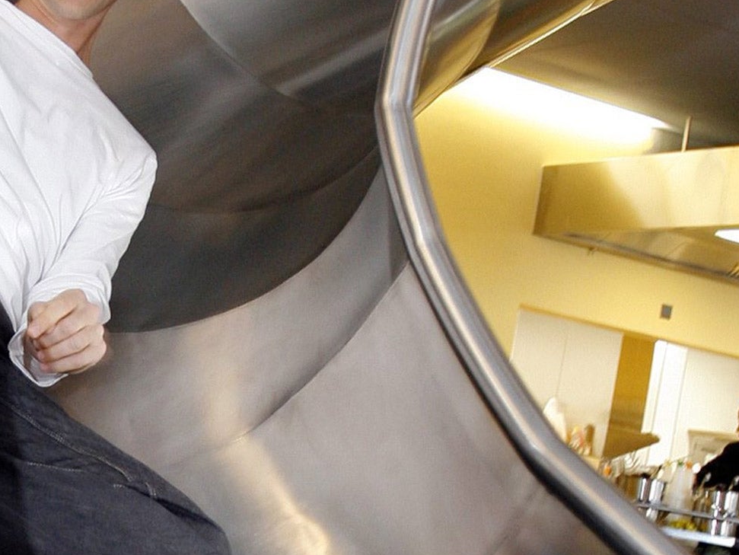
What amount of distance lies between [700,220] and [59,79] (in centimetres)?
513

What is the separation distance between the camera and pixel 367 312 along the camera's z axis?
94.5 inches

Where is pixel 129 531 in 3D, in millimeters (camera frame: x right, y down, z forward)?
(-305, 321, 1777)

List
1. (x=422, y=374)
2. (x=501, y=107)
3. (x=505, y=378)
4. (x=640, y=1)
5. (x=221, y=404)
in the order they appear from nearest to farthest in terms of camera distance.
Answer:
(x=505, y=378), (x=422, y=374), (x=221, y=404), (x=640, y=1), (x=501, y=107)

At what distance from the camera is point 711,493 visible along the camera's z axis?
20.3 ft

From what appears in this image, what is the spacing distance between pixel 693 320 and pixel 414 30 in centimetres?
632

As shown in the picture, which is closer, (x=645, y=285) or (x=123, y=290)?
(x=123, y=290)

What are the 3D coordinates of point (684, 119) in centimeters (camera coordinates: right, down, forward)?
(173, -86, 781)

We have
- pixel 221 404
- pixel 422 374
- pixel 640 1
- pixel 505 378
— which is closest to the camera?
pixel 505 378

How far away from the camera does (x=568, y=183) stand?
7.49 meters

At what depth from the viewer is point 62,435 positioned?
1.78 m

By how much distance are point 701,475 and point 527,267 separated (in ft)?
5.84

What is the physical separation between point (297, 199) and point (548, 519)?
142 cm

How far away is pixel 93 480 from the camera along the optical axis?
70.3 inches

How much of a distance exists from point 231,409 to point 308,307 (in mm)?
261

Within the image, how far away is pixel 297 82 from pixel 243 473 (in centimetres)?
97

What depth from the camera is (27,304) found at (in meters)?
1.83

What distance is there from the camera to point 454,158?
7.34m

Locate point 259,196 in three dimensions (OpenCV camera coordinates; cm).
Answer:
(-23, -17, 306)

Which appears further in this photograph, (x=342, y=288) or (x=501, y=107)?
(x=501, y=107)

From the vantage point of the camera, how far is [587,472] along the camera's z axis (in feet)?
5.22

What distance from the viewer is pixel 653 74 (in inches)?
276

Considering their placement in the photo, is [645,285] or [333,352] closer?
[333,352]
